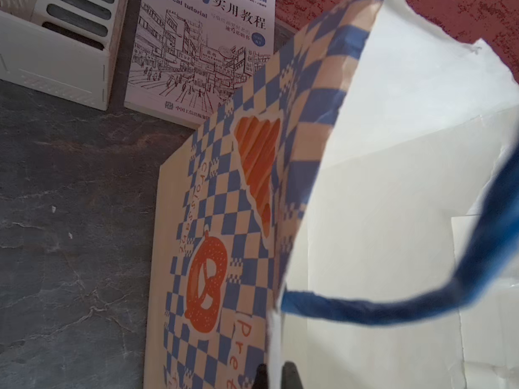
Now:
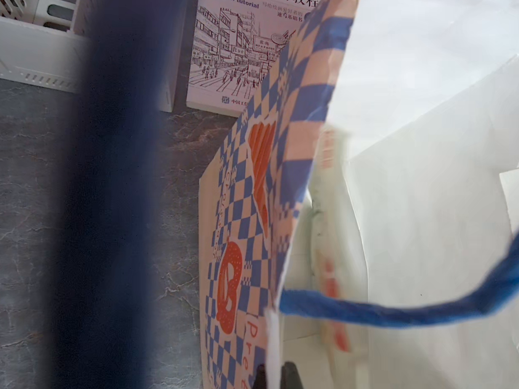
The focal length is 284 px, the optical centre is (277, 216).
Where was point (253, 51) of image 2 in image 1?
[200, 59]
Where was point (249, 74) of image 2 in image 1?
[195, 83]
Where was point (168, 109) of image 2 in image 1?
[102, 107]
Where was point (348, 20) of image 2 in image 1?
moved
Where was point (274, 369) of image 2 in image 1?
on the gripper
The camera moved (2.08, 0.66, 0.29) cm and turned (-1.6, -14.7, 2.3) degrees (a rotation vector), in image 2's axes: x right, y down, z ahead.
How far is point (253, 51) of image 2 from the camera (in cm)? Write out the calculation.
Match in image 1: (200, 59)
Lens distortion: small, but non-square pixels can throw off triangulation
Estimated depth ≈ 39.8 cm
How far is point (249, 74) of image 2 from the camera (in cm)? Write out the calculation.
Match in image 1: (195, 83)
Lens distortion: small, but non-square pixels can throw off triangulation
Estimated depth ≈ 38.8 cm
